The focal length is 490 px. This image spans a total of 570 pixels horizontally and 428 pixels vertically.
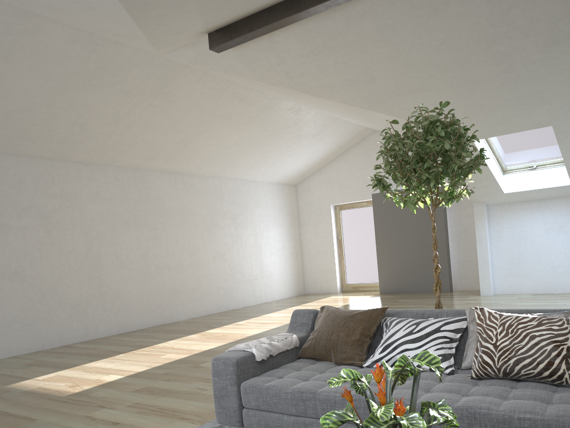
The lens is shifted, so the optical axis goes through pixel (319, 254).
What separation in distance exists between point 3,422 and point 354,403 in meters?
2.99

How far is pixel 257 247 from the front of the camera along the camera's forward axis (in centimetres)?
1113

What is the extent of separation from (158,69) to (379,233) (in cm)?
601

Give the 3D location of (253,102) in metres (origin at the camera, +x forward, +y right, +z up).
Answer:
(8.07, -1.07, 2.49)

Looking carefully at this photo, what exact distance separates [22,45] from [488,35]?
4934 millimetres

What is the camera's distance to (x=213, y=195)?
33.1 feet

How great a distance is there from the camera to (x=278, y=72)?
6.21 metres

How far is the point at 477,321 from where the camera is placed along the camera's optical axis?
8.33 ft

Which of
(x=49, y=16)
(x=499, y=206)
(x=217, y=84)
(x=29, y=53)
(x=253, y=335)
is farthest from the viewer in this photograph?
(x=499, y=206)

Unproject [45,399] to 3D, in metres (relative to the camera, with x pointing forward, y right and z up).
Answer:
(4.33, -2.40, -1.26)

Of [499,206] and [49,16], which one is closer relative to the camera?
[49,16]

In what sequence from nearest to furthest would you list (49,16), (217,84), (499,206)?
(49,16)
(217,84)
(499,206)

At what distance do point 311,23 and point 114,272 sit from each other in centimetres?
511

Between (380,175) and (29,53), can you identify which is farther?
(29,53)

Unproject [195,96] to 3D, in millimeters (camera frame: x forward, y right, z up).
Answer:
(7285, -1830, 2340)

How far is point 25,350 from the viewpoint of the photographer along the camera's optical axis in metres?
6.87

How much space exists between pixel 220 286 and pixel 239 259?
807 millimetres

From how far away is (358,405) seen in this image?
2332 mm

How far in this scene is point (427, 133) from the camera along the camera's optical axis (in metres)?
3.16

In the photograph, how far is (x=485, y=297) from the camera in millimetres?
8788

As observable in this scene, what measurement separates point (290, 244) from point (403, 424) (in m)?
11.1

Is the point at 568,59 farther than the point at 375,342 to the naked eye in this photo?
Yes

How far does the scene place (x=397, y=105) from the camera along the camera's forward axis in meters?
6.56
